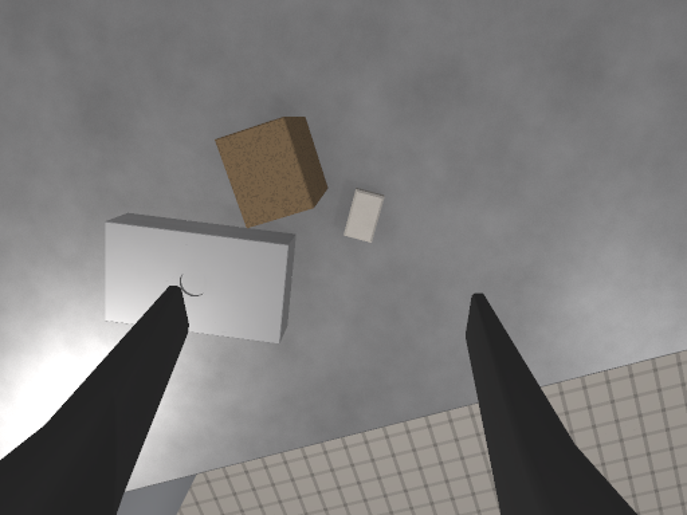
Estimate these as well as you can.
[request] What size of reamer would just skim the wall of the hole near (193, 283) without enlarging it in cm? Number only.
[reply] 2.0
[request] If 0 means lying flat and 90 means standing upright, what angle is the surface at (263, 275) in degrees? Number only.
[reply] 0
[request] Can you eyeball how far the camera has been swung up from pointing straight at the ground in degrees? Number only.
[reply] 15
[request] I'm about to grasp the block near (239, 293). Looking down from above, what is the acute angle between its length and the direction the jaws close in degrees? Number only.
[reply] 6
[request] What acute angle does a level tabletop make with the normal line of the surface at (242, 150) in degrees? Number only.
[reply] 90
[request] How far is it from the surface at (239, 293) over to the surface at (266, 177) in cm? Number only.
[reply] 10.7
